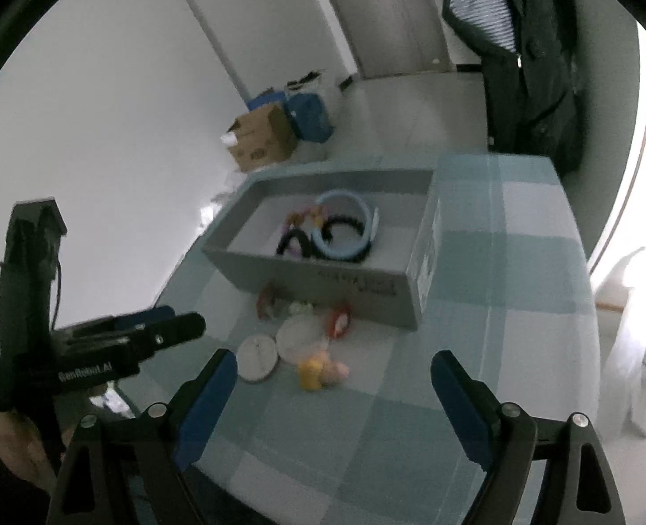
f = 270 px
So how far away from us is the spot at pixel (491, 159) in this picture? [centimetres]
25.3 centimetres.
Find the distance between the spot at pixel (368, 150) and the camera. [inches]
47.2 inches.
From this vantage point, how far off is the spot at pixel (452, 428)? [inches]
4.8 inches.
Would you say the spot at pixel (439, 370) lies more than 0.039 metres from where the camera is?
Yes.
